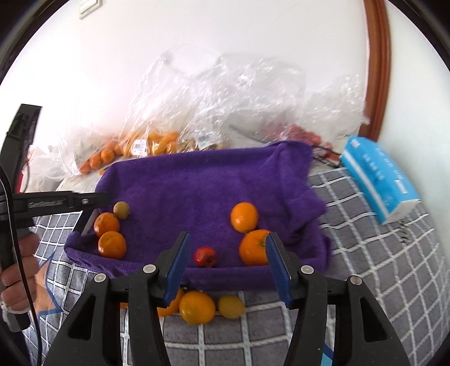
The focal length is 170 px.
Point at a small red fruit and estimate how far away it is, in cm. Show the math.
Location: (205, 256)
Edges: (193, 257), (216, 257)
Apparent size = 216 - 193 = 23 px
Real size ≈ 2.3 cm
Distance = focal length × real size / apparent size = 170 × 2.3 / 23 = 17.0 cm
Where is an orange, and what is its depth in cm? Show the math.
Location: (244, 218)
Edges: (230, 217), (258, 217)
Apparent size = 258 - 230 = 28 px
Real size ≈ 3.2 cm
Distance = focal length × real size / apparent size = 170 × 3.2 / 28 = 19.4 cm
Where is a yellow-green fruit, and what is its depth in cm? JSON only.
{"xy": [232, 307], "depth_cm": 13.3}
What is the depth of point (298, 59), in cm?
30.8
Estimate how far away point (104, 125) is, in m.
0.397
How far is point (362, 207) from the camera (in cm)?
19.8
